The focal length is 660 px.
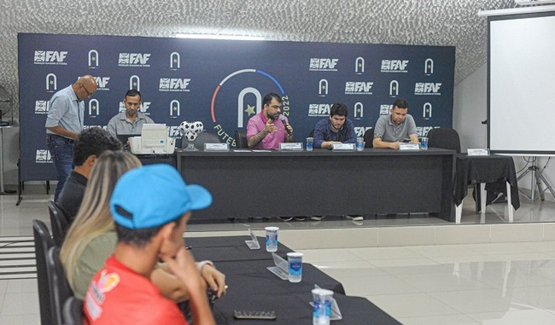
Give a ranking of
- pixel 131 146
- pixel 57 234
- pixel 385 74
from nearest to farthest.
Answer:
pixel 57 234 → pixel 131 146 → pixel 385 74

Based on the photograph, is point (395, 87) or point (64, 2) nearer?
point (64, 2)

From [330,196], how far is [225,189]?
102 cm

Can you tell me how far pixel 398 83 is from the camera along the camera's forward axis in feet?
29.6

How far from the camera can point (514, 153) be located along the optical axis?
7.43 metres

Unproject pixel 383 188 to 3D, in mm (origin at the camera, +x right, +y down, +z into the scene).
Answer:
(1031, 256, 6461)

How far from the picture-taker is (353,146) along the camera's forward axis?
635 centimetres

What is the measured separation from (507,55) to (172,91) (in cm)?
400

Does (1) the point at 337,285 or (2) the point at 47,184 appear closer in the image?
(1) the point at 337,285

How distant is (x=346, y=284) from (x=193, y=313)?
3.24 meters

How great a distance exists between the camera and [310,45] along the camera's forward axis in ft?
28.5

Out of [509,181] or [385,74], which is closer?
[509,181]

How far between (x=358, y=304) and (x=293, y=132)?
6.49m

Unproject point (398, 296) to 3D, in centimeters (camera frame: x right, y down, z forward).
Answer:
(79, 88, 432)

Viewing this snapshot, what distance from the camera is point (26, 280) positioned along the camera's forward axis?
4738mm

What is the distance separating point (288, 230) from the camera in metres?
5.76

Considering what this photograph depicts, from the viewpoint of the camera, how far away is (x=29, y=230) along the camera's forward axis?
5855 millimetres

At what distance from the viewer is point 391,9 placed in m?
8.32

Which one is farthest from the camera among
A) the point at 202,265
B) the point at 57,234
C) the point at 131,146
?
the point at 131,146

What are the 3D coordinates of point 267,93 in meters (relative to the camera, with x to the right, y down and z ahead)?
(-0.13, -0.90, 8.59)

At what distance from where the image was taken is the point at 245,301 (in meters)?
2.25

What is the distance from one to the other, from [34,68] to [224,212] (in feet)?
10.6

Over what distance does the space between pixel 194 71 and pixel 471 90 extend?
13.4ft
